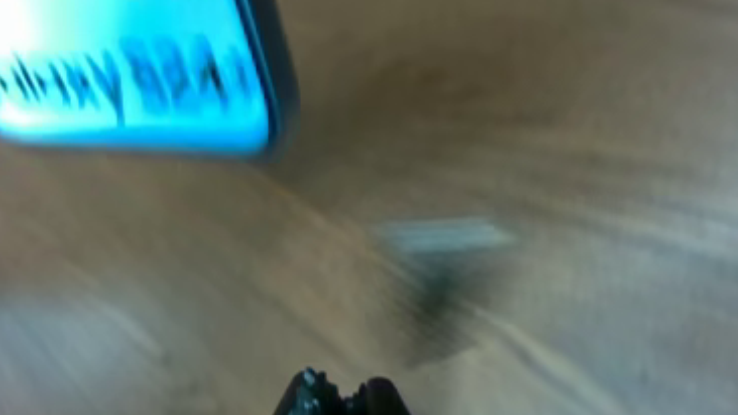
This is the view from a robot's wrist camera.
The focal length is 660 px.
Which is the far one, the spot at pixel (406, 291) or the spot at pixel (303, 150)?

The spot at pixel (303, 150)

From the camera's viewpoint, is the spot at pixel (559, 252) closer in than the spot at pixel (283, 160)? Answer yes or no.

Yes

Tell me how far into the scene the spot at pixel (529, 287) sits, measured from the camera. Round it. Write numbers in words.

Thirty-seven centimetres

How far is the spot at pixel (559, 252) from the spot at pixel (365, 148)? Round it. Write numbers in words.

Fifteen centimetres

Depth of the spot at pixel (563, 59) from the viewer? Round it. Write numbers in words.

Thirty-eight centimetres

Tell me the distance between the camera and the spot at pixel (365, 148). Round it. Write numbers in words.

Forty-five centimetres

